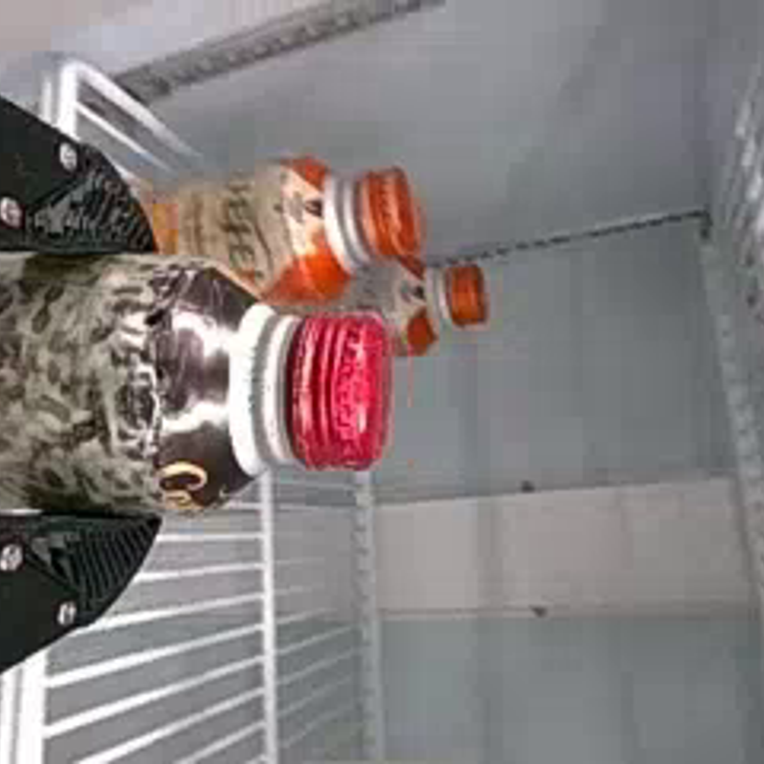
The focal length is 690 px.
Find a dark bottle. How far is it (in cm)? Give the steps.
Pixel: (49, 383)
Edge pixels: (106, 259), (106, 510)
Size in pixels = 510 − 259 = 251 px
Real size ≈ 5.5 cm
Distance from the camera = focal length × real size / size in pixels = 690 × 5.5 / 251 = 15.1 cm
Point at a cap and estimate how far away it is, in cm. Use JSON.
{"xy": [466, 281], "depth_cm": 41.1}
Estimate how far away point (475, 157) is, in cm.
41.8
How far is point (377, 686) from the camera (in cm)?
52.7
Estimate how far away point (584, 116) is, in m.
0.383
